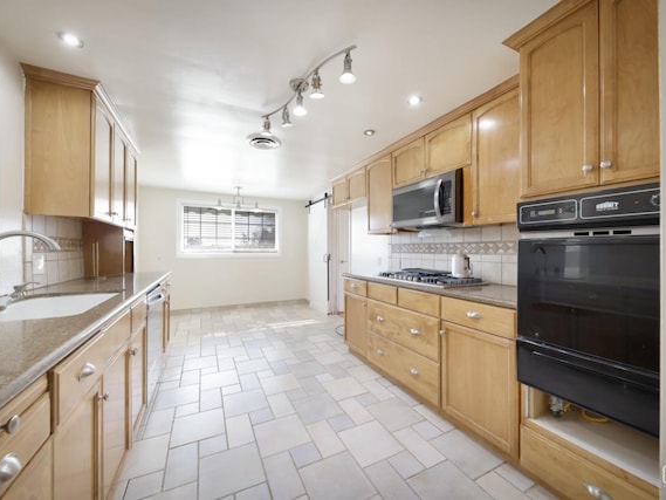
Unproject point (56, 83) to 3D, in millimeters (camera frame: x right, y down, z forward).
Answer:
(-1690, -1018, 1685)

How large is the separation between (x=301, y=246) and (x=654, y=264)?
5276 millimetres

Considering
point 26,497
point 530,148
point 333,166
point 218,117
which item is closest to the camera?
point 26,497

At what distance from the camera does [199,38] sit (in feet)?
4.46

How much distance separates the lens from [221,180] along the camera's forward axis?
4207 mm

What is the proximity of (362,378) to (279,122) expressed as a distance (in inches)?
92.1

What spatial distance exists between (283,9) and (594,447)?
2300 mm

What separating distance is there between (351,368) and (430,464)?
125 cm

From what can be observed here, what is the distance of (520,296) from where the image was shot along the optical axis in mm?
1378

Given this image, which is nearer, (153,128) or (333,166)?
(153,128)

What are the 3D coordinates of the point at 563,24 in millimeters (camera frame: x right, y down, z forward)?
(1024, -1004, 1218)

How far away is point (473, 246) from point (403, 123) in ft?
3.93

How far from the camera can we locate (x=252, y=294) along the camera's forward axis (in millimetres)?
5457

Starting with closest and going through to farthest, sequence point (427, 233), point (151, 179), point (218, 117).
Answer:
point (218, 117), point (427, 233), point (151, 179)

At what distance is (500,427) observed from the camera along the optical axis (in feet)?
4.91

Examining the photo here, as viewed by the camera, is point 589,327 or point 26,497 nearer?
point 26,497

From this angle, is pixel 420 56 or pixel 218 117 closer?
pixel 420 56

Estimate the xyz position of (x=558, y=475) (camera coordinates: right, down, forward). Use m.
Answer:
(1.02, 1.02, 1.24)

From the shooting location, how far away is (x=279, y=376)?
8.31 ft

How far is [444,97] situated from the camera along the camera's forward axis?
6.26ft

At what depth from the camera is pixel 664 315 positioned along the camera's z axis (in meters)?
0.68

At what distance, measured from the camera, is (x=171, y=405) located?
6.76 ft

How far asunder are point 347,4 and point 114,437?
2154mm
